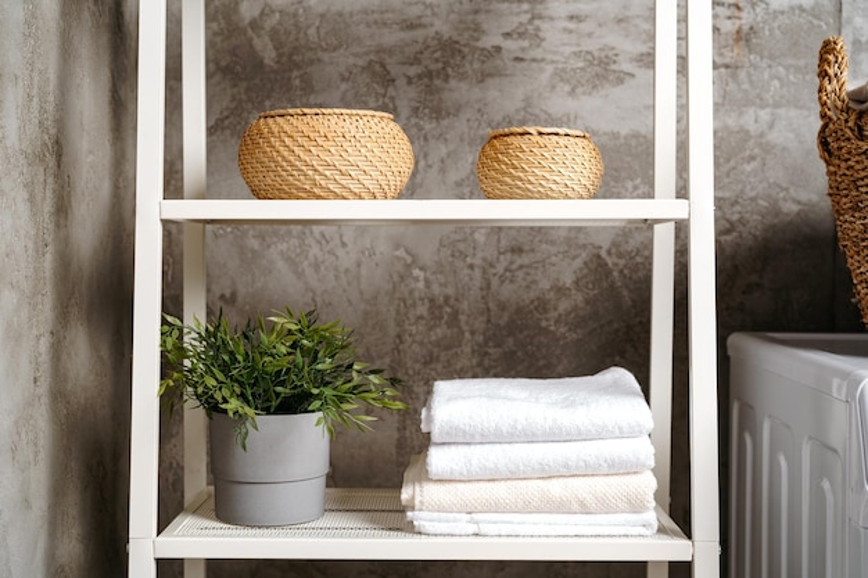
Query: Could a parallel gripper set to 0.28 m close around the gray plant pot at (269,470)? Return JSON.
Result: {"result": true}
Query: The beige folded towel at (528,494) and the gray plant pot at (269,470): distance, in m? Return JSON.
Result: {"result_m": 0.27}
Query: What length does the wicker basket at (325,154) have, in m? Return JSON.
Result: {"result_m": 0.18}
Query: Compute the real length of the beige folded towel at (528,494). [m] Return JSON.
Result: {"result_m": 0.27}
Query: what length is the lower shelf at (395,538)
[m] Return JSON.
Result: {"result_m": 0.54}
